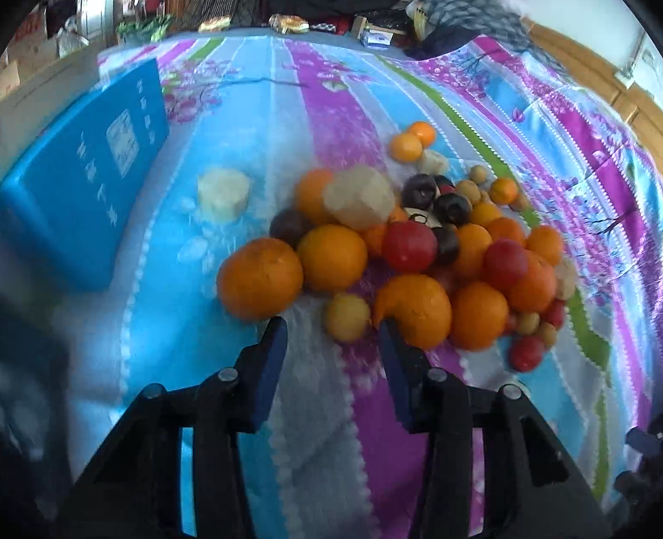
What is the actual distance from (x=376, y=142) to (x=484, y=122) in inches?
14.22

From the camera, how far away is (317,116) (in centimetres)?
24.8

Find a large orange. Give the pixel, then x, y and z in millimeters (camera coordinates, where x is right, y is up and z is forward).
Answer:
[259, 284], at (-29, -6, 102)

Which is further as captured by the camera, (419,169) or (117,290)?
(419,169)

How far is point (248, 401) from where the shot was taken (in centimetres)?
6.4

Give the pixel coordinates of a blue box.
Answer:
(79,197)

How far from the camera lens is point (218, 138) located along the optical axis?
19.4cm

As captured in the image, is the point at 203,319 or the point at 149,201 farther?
the point at 149,201

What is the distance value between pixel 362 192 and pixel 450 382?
9.3 centimetres

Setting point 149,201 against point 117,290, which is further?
point 149,201

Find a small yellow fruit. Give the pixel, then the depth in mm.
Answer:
(347, 316), 123 mm

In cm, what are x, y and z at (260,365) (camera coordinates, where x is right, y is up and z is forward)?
(-2.3, -3.2, 7.9)

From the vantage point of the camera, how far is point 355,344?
13.1cm

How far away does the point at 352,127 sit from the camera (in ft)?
0.816

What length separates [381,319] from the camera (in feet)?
0.387

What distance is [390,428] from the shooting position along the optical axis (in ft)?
0.364

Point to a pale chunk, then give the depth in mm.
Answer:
(223, 193), 138 mm

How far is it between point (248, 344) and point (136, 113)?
0.571 feet

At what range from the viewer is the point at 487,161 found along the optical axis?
0.296 m

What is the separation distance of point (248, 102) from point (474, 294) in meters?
0.287

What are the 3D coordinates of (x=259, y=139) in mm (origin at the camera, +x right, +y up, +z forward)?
(-64, 115, 203)
